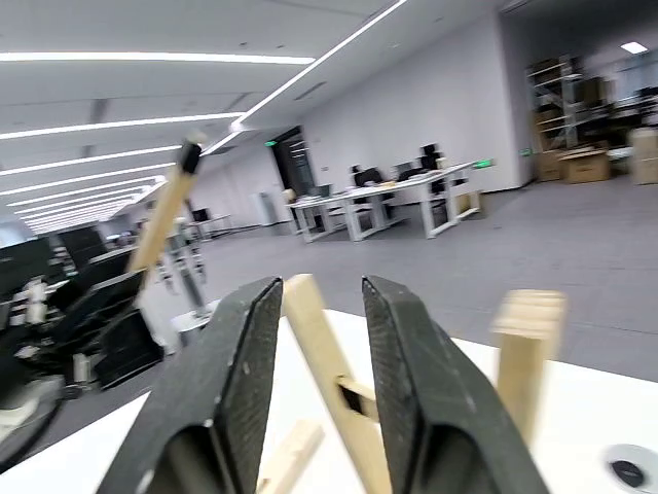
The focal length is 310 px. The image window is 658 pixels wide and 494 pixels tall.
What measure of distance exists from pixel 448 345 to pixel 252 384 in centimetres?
4.2

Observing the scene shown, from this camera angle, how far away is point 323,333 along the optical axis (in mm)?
277

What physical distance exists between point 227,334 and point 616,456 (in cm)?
41.2

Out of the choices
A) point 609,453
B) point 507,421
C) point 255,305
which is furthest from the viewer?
point 609,453

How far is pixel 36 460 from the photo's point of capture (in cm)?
52.9

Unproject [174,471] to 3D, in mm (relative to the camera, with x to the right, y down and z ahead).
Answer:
(-25, 34, 52)

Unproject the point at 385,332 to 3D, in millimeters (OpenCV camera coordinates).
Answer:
(14, 15, 73)

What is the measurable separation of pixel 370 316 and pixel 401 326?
20 mm

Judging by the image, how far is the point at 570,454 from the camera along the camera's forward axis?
0.310m

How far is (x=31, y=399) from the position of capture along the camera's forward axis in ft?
0.670

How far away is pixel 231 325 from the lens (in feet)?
0.226

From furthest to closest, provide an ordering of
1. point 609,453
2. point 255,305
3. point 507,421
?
point 609,453 → point 255,305 → point 507,421

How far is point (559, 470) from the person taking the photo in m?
0.298

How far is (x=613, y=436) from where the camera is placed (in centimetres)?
31.3

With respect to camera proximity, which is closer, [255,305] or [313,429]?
[255,305]

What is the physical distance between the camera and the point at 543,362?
0.137 metres

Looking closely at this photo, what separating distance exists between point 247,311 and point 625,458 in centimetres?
41.1

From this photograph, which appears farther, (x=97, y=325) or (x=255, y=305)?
(x=97, y=325)

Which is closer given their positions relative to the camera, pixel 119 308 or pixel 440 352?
pixel 440 352

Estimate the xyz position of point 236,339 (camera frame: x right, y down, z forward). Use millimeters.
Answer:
(-18, 15, 65)

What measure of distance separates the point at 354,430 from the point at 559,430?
0.781ft

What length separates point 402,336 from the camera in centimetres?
6.5

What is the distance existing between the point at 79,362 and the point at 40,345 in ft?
0.085
